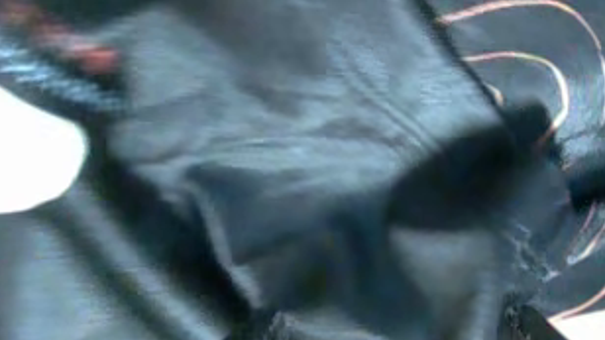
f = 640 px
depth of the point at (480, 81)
about 0.148 m
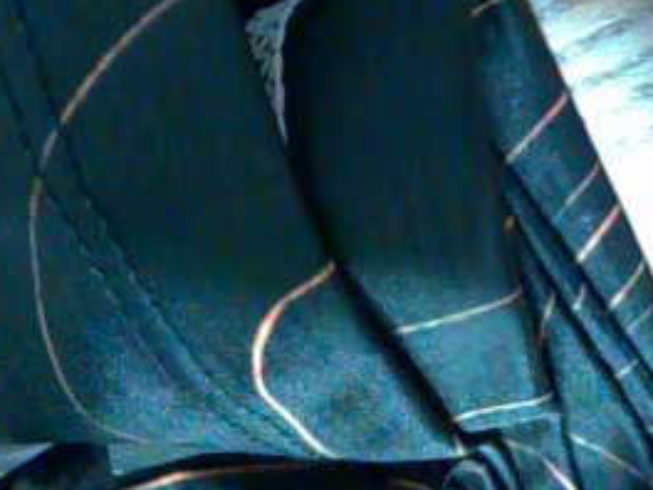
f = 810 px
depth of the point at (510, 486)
about 0.102 m
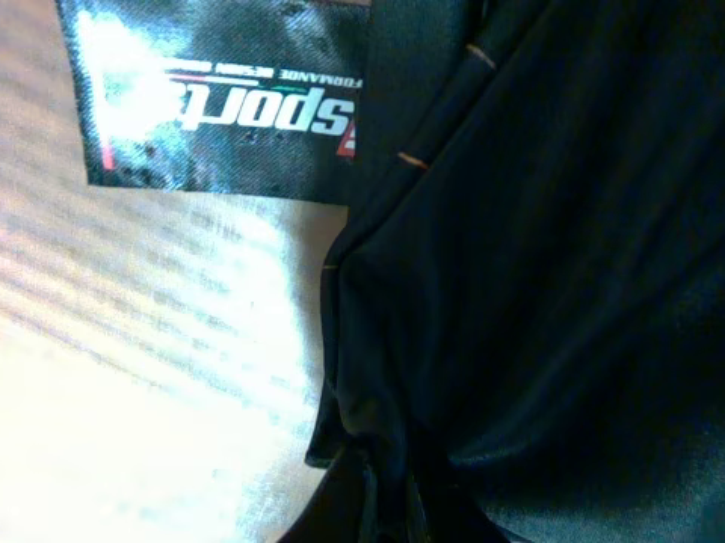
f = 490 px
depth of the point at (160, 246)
about 0.091 m
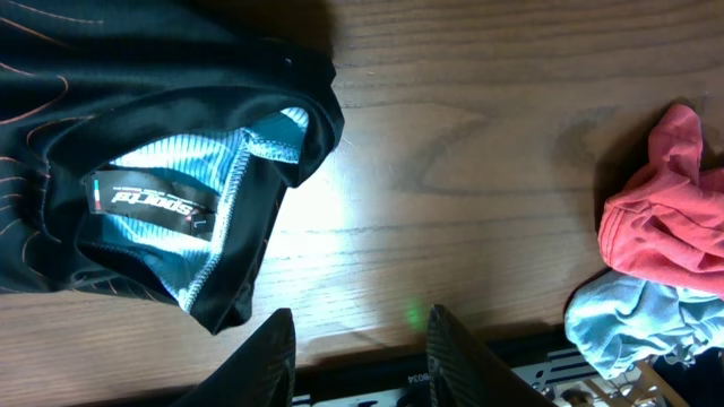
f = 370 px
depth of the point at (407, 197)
about 0.218 m
